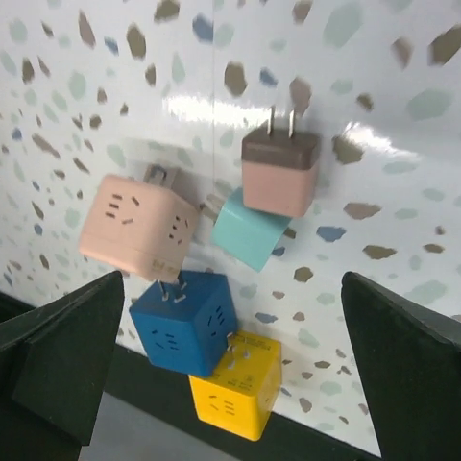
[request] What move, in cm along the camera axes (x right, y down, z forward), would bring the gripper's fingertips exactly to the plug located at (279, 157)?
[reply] 2.6, -6.1, 5.8
